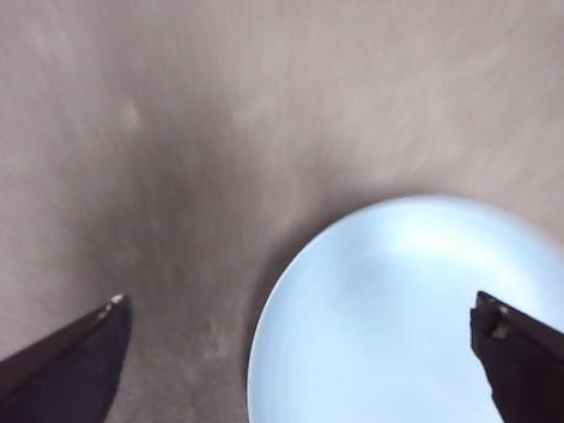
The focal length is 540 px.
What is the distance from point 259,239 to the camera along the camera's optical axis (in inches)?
13.17

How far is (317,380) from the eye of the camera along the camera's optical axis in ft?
0.996

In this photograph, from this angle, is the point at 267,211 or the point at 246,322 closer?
the point at 246,322

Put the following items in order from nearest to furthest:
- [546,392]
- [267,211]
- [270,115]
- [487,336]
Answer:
[546,392] → [487,336] → [267,211] → [270,115]

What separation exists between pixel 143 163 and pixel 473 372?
0.235 metres

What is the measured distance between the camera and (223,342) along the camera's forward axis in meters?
0.313

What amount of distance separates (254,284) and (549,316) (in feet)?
0.571

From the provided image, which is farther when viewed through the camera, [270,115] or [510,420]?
[270,115]

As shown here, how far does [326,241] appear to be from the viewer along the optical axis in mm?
312

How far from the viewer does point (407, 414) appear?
29.9 centimetres

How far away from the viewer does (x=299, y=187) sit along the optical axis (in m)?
0.348

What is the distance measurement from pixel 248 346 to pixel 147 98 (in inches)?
6.90

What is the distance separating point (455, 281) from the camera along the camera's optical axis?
325 mm

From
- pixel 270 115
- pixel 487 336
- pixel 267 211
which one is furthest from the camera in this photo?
pixel 270 115

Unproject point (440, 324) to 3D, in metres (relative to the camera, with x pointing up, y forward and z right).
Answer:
(-0.066, 0.317, 0.092)

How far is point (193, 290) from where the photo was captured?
0.322m

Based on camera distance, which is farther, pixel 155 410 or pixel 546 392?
pixel 155 410

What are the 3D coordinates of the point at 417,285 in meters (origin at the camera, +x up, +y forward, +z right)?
(-0.045, 0.324, 0.081)

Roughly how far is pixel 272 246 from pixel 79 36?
198 millimetres

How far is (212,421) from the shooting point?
0.979 ft

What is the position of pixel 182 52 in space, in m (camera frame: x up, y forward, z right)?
(0.110, 0.378, -0.069)

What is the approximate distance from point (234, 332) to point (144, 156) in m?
0.126

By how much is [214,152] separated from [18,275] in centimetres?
13.5
